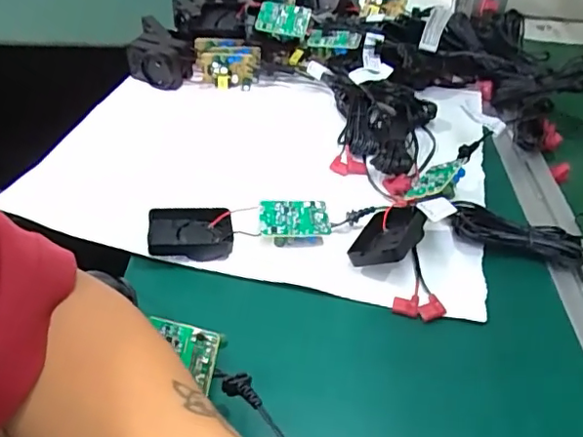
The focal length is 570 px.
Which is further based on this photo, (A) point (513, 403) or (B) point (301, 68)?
(B) point (301, 68)

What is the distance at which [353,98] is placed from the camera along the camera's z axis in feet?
1.817

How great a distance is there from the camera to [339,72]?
0.575m

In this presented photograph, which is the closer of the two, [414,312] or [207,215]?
[414,312]

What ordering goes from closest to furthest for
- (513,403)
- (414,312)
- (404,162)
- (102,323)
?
(102,323), (513,403), (414,312), (404,162)

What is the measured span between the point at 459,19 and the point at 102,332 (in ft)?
1.635

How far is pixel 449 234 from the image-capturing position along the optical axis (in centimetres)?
42.8

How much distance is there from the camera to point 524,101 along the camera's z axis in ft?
1.826

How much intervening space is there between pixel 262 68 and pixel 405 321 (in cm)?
35.4

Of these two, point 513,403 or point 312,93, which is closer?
point 513,403

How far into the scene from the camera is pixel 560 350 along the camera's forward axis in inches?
13.46

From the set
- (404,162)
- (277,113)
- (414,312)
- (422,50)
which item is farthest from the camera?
(277,113)

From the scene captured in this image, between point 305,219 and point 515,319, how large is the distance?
157 mm

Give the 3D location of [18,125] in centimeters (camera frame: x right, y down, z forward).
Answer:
(-53.0, -18.1, 110.5)

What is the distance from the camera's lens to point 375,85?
1.752 ft

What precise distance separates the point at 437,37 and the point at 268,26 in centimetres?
17.1

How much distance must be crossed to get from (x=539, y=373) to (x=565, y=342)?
0.027 m

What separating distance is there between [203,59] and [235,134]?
99 mm

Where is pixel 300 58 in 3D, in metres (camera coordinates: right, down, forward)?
(0.010, -0.173, 0.608)

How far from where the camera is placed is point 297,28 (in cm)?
57.9

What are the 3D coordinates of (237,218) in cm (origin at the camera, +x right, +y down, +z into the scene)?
(-4.0, 0.0, 41.8)

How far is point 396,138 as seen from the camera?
1.584 feet

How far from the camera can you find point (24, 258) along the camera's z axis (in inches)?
10.47
